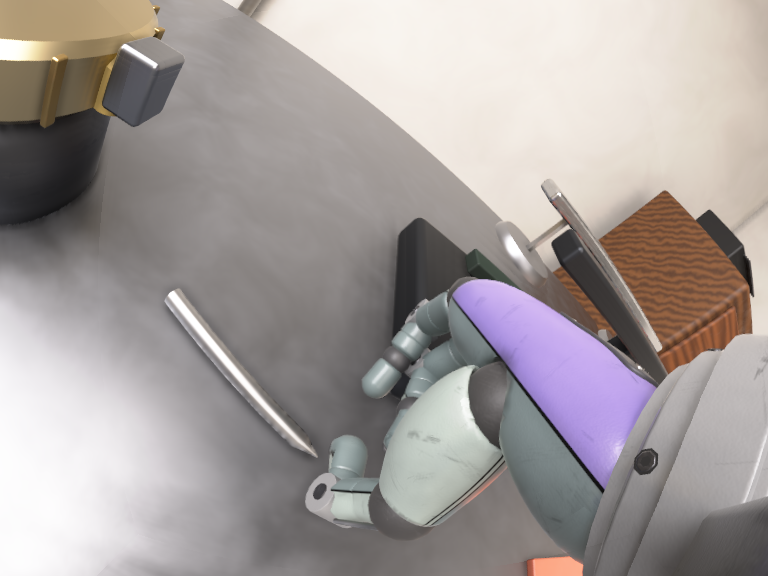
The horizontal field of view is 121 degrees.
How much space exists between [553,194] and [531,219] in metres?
1.423

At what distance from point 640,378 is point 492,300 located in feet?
0.162

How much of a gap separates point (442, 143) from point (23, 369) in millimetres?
1397

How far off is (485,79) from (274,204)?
1.186 metres

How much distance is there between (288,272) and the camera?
0.226 meters

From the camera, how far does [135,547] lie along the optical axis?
0.287 ft

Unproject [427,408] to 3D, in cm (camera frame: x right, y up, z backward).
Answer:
(1.0, -2.9, -8.4)

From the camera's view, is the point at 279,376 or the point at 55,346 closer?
the point at 55,346

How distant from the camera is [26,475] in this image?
72 mm

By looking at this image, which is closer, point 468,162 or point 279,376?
point 279,376

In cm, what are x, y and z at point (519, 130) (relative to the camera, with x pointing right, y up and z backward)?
(51.6, 60.0, -123.5)

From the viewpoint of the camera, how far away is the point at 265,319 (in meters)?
0.194

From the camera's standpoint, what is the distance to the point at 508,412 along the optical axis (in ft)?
0.229

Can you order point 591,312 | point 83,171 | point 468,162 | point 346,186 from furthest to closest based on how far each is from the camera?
point 468,162 → point 591,312 → point 346,186 → point 83,171

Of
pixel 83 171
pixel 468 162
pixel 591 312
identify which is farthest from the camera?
pixel 468 162

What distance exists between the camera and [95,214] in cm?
14.7

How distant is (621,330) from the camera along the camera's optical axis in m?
0.190

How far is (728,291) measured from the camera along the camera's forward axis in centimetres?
76.8

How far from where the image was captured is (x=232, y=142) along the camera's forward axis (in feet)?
0.847

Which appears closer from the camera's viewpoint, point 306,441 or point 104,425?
point 104,425

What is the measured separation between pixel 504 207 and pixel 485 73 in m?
0.577

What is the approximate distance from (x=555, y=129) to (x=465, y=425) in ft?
4.773

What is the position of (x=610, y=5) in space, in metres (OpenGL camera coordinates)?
(0.805, 1.004, -0.838)
